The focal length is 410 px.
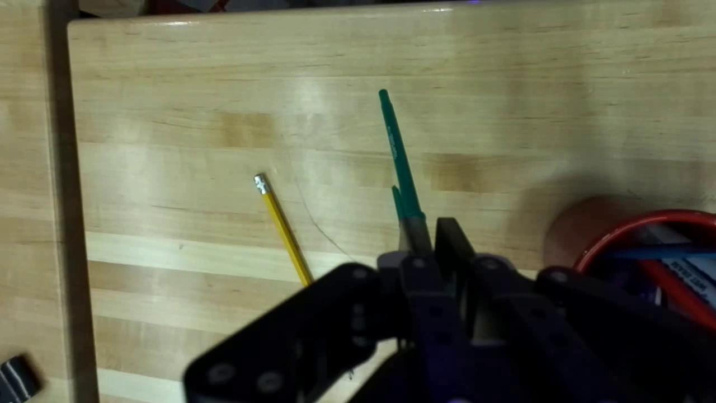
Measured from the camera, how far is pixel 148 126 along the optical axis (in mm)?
335

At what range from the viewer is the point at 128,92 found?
0.333 m

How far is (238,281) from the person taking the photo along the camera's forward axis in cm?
34.1

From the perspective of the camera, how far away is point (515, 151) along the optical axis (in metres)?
0.276

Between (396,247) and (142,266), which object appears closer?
(396,247)

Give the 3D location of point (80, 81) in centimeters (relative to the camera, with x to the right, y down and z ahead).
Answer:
(-23.2, -10.0, 34.2)

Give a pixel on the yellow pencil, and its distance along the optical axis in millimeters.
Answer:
(283, 233), 318 millimeters

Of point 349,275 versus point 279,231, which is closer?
point 349,275

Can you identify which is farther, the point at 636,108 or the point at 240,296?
the point at 240,296

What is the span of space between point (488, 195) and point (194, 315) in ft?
0.867

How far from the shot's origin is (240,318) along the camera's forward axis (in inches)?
13.63

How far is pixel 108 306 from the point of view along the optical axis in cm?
37.6

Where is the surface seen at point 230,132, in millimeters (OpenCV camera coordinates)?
(-99, -53, 320)

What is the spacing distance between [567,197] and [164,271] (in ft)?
1.065

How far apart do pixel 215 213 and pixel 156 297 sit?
0.329 feet

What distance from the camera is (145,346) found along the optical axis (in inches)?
14.73

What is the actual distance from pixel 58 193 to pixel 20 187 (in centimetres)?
3.9

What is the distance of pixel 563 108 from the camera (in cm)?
26.5
